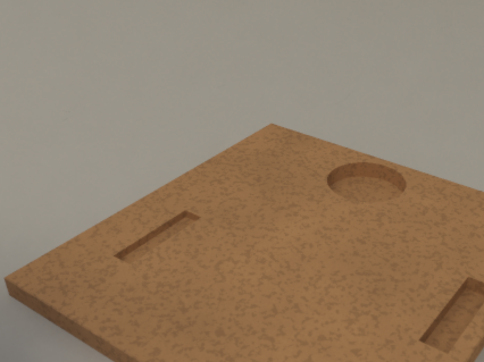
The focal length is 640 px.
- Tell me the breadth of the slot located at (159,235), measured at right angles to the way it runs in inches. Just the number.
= 0.4
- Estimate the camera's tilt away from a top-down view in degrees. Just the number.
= 60
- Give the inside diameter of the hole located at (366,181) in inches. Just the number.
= 1.5
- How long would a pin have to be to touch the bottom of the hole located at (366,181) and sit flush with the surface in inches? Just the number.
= 0.3
